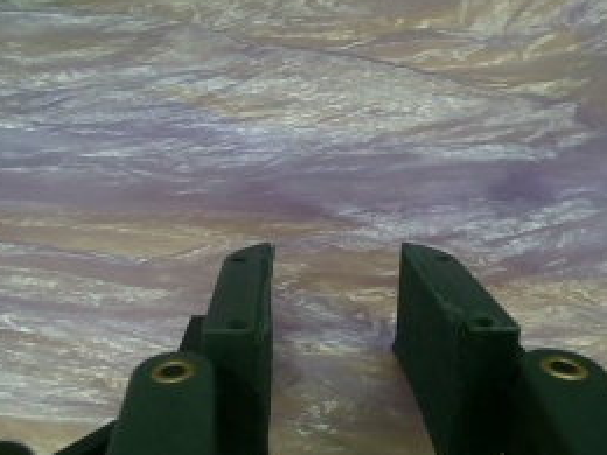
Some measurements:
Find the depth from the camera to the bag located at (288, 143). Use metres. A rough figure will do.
Its depth is about 0.16m.
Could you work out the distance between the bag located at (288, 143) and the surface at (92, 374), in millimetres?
About 87mm.
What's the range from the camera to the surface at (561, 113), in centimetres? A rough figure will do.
Roughly 17cm from the viewpoint.
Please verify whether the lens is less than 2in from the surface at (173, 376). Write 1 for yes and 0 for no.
0
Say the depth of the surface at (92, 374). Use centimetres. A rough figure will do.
11cm from the camera.
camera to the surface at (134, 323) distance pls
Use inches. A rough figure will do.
The camera is 5in from the surface at (134, 323).
